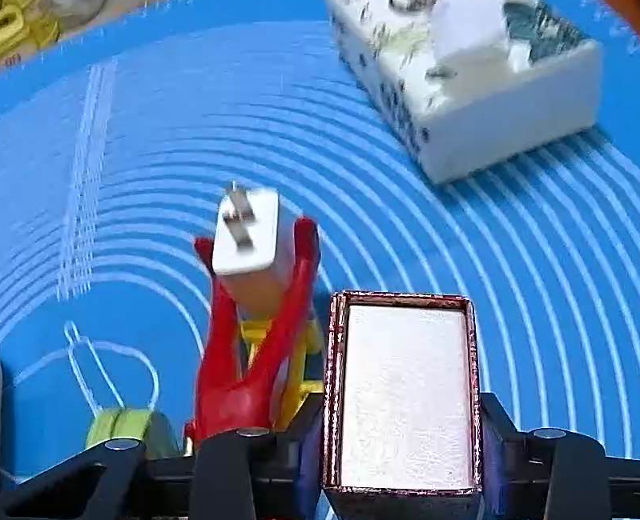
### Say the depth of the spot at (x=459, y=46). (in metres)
About 0.216 m from the camera.

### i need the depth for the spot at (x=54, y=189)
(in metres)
That's 0.341 m.

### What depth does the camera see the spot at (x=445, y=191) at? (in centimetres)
26.7 cm.

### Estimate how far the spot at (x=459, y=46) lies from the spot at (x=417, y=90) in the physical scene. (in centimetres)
2.8 cm

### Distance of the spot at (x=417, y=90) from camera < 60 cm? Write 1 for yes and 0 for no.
1

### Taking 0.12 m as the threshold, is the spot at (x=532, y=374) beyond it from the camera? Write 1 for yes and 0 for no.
1

